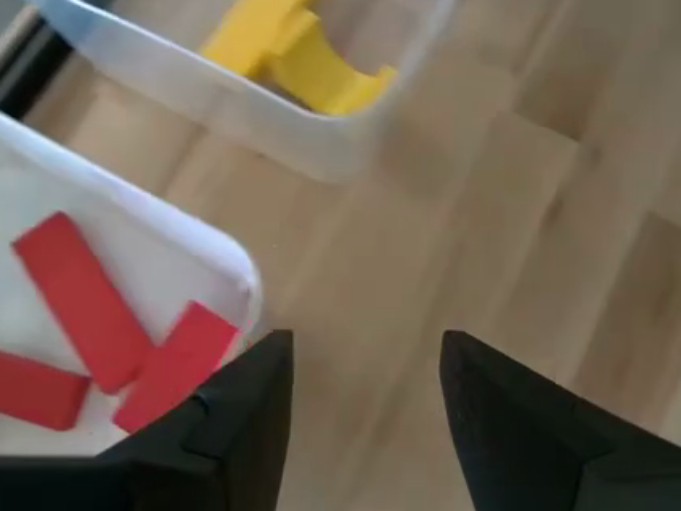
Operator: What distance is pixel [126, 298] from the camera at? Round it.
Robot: Approximately 26 cm.
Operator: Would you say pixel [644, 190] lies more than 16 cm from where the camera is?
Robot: Yes
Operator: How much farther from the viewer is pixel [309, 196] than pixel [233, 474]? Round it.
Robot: It's 21 cm deeper.
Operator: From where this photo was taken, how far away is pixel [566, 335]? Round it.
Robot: The depth is 25 cm.
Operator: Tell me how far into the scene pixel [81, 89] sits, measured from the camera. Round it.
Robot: About 29 cm from the camera.
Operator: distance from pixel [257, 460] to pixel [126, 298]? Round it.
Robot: About 21 cm apart.
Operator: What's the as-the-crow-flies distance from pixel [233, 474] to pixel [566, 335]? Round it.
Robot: I get 23 cm.
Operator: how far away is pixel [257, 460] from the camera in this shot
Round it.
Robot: Roughly 7 cm from the viewpoint.
